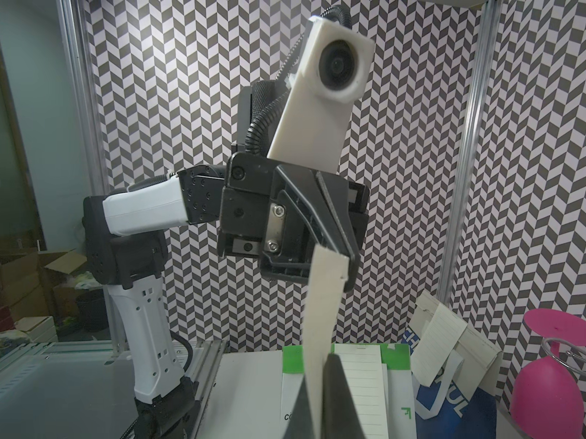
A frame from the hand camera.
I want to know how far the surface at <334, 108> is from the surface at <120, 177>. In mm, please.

Around 687 millimetres

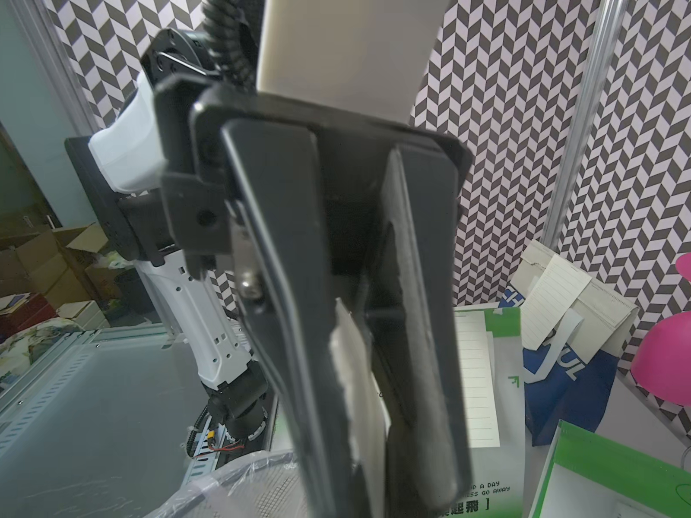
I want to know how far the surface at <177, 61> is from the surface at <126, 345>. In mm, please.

Around 795 millimetres

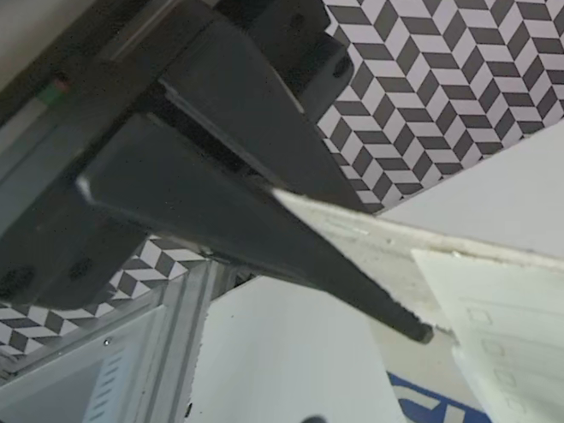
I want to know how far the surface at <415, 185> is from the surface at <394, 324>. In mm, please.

Around 489 millimetres

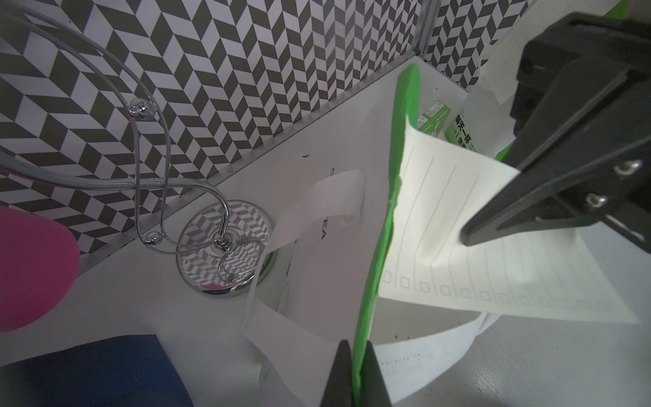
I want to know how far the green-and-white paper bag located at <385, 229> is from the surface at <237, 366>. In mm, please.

Around 327 millimetres

